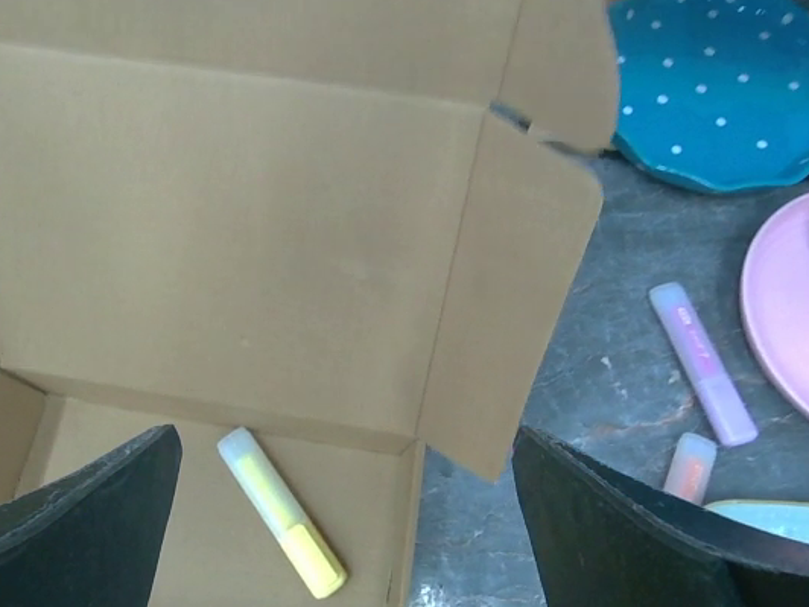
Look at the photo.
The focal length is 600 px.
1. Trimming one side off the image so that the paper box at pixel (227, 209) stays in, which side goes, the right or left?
right
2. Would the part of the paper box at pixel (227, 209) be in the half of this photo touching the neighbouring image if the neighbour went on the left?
yes
